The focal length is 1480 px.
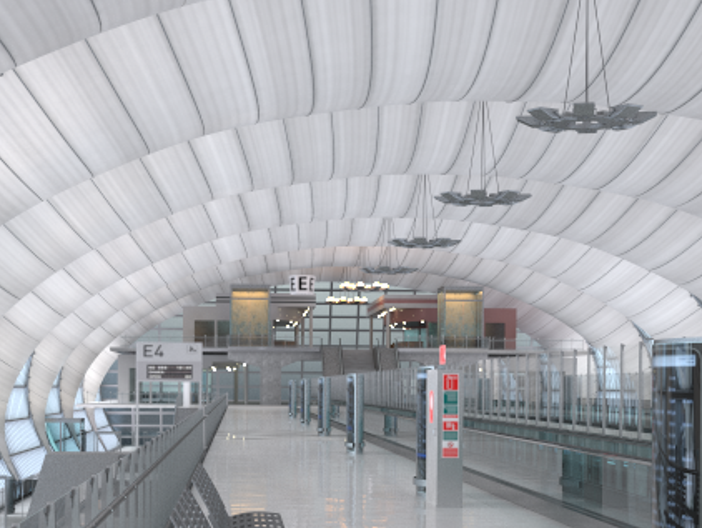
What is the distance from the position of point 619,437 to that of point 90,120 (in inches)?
1186

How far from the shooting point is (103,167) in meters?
51.5

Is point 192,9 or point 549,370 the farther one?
point 192,9

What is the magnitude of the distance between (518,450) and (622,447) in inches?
58.7

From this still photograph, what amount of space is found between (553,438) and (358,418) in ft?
36.0

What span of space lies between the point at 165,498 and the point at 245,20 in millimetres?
31492

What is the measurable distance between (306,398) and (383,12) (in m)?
19.3

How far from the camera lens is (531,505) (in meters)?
19.0

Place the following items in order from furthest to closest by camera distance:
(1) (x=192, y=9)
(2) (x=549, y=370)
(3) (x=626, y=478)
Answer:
(1) (x=192, y=9), (2) (x=549, y=370), (3) (x=626, y=478)

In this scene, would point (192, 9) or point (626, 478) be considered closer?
point (626, 478)

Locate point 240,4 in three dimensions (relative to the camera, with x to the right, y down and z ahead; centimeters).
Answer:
(-334, -774, 4490)

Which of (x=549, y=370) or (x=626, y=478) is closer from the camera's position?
(x=626, y=478)

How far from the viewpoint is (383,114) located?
6479cm

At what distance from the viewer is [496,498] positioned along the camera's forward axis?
20.9 m

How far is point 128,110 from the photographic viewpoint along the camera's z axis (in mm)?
47840

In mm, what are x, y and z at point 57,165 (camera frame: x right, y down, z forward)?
(-9780, -3258, 49085)

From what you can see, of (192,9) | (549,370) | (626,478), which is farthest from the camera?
(192,9)

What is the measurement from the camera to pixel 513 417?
95.2 ft

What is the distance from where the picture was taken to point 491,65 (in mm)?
49866

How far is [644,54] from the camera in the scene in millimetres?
49143

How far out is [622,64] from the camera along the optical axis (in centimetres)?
4982

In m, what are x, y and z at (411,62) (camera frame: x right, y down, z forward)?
(1.95, -6.53, 49.09)

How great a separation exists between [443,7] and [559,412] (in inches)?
945
